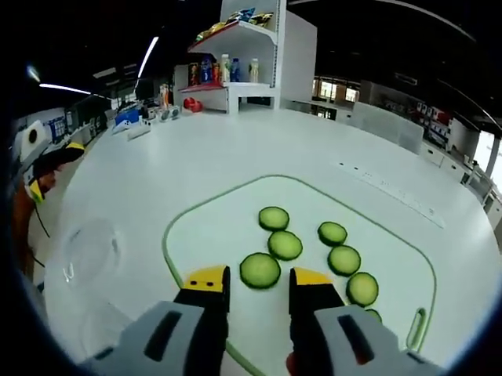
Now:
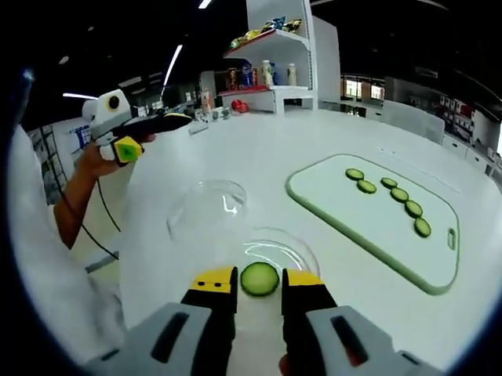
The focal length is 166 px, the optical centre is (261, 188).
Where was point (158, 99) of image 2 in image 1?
[132, 92]
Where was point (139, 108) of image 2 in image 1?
[112, 100]
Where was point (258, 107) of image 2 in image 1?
[214, 106]
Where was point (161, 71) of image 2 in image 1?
[135, 63]
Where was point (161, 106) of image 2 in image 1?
[133, 98]
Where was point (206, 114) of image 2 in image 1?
[158, 114]
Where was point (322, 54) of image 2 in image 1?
[298, 53]
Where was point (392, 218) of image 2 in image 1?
hidden
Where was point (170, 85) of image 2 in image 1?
[144, 78]
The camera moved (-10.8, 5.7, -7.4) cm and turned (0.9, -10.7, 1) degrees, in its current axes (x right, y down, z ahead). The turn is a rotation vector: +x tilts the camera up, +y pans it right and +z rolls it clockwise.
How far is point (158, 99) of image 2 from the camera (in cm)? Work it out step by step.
Same point in image 1: (132, 92)
Lens distortion: too large to triangulate
Depth ~ 474.2 cm
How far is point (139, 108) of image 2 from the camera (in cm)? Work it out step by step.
Same point in image 1: (112, 100)
Lens distortion: too large to triangulate
Depth ~ 444.3 cm
